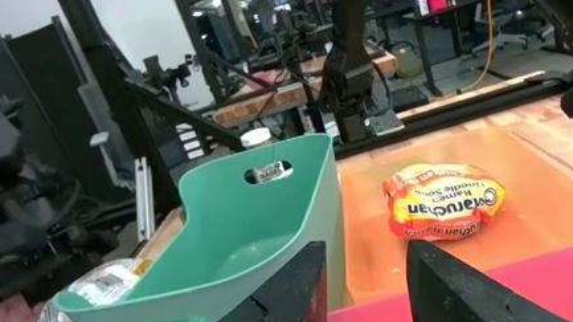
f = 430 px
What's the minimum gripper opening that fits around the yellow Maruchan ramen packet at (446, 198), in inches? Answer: about 4.4 in
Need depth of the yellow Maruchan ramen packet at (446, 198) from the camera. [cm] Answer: about 41.9 cm
